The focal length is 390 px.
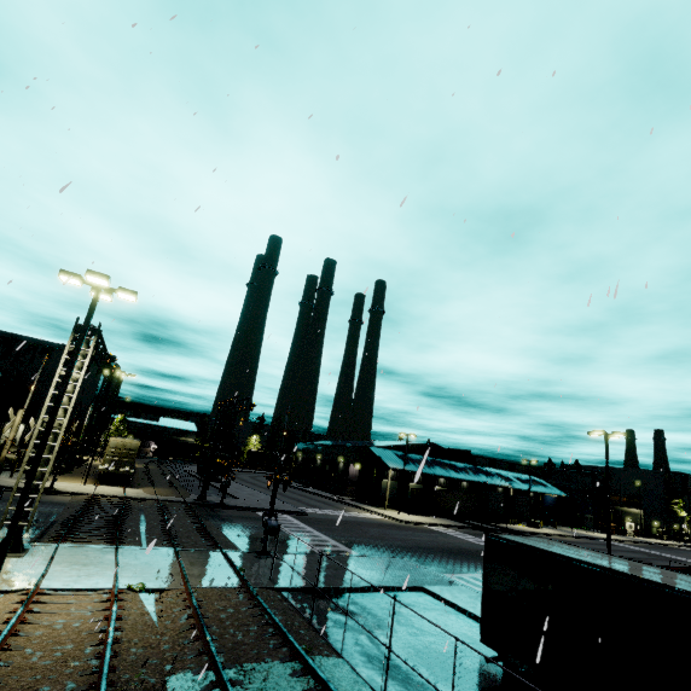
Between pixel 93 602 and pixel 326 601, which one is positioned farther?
pixel 326 601

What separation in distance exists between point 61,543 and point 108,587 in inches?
233

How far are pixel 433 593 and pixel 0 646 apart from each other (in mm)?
14957

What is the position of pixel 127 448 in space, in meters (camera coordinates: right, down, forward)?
(-20.25, 9.80, 36.57)

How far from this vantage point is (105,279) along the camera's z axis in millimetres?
13712

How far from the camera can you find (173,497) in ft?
111

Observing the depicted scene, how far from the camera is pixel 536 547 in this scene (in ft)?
32.0

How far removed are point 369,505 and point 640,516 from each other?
56.5m

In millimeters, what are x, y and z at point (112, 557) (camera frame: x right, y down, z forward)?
(-9209, 8494, 15453)

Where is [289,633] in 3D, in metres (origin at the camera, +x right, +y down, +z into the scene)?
(-1.52, 7.94, 10.39)

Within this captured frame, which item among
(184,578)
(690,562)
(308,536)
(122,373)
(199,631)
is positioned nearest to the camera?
(199,631)

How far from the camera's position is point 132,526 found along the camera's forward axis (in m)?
22.0

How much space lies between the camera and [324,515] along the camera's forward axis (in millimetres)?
38370

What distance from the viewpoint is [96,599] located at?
37.9ft

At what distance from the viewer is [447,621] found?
14.8 m

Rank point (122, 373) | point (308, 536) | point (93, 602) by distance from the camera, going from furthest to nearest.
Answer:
point (122, 373) → point (308, 536) → point (93, 602)

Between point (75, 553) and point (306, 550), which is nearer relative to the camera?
point (75, 553)

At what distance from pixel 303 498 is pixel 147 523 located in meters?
30.8

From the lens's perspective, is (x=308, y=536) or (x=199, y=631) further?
(x=308, y=536)

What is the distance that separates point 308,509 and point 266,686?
3463cm

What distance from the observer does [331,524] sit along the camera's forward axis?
1301 inches

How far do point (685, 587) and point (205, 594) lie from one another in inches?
525

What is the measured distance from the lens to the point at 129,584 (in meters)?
13.0
